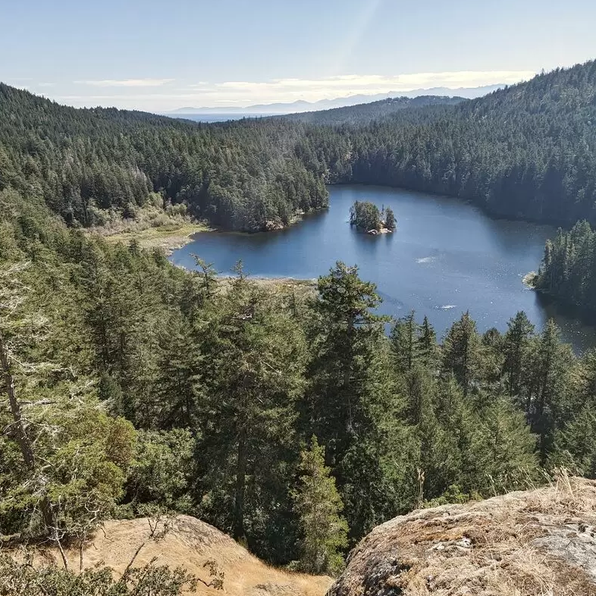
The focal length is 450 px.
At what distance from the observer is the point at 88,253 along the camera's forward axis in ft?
181

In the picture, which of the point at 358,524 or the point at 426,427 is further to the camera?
the point at 426,427

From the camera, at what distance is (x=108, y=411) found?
23.5 m

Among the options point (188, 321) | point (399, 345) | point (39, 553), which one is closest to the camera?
point (39, 553)

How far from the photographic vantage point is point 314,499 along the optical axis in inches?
677

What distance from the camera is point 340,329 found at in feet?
66.1

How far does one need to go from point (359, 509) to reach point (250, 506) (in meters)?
5.12

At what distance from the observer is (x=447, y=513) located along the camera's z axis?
8283 mm

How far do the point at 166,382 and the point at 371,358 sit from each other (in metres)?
11.8

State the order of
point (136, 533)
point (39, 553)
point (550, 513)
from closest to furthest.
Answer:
point (550, 513) → point (39, 553) → point (136, 533)

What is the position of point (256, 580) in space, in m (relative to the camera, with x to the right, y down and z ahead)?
(-1.36, 9.33, 14.93)

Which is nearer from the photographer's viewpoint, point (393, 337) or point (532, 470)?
point (532, 470)

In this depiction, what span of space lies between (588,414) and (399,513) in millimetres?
23853

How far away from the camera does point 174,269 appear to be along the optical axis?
228 feet

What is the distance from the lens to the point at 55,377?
22.9m

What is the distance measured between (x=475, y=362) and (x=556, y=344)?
8.08 m

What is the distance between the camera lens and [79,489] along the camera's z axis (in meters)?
13.4

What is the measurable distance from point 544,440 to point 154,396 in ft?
121

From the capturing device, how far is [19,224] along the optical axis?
59821 millimetres

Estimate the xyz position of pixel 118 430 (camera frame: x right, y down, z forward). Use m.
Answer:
(-6.83, 5.05, 17.24)

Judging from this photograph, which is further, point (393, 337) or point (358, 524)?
point (393, 337)

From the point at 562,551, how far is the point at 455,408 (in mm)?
31613

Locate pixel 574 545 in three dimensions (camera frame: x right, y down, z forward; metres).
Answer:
(3.84, 3.45, 6.31)
